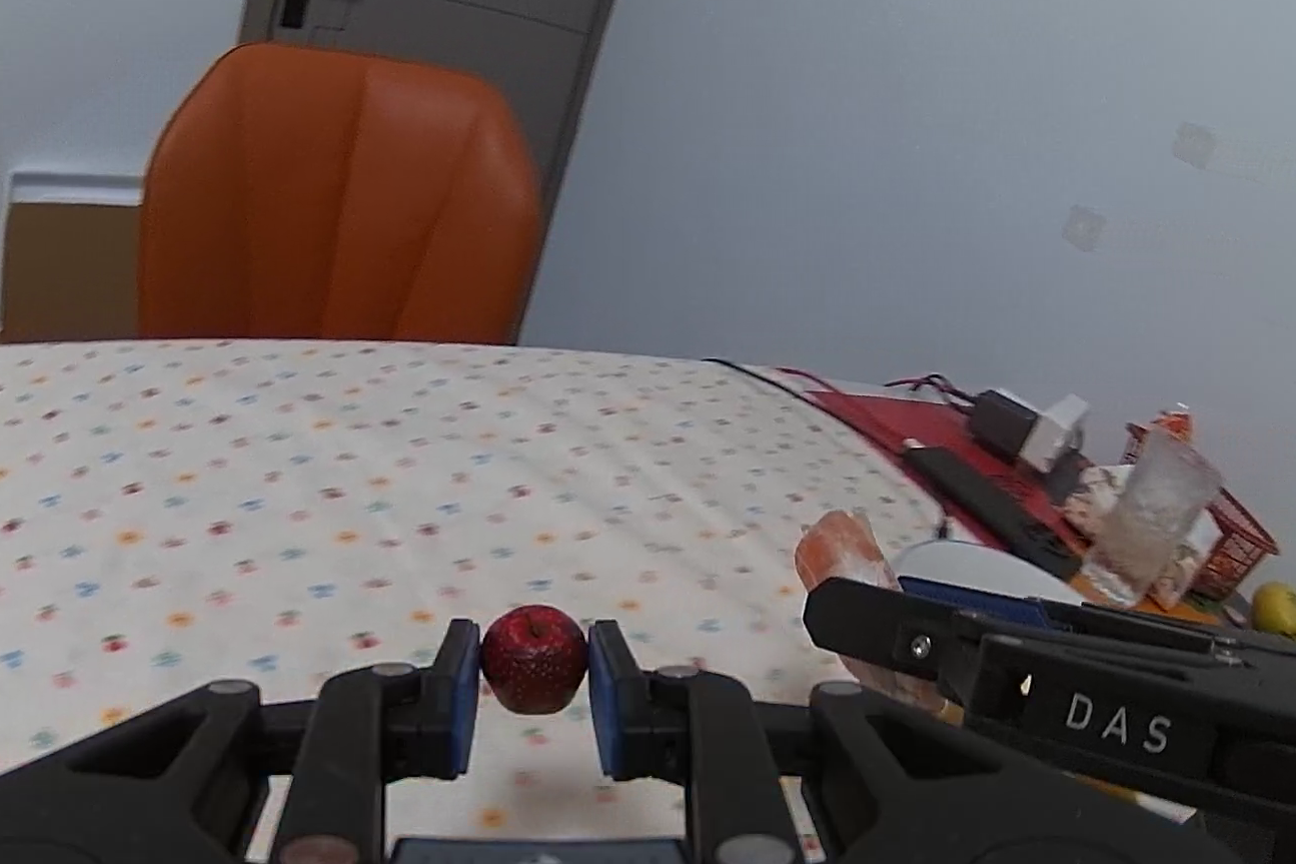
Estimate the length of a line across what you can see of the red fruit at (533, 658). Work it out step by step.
Actual size ≈ 2.3 cm
Edges: (533, 605), (533, 714)
Apparent size = 714 − 605 = 109 px
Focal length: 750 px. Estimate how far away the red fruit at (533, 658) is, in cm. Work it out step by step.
Distance = focal length × actual size / apparent size = 750 × 2.3 / 109 = 15.8 cm
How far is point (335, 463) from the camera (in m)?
0.334
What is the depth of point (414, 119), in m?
0.838
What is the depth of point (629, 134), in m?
1.594
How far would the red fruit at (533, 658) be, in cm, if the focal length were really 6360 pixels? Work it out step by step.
Distance = focal length × actual size / apparent size = 6360 × 2.3 / 109 = 134.2 cm
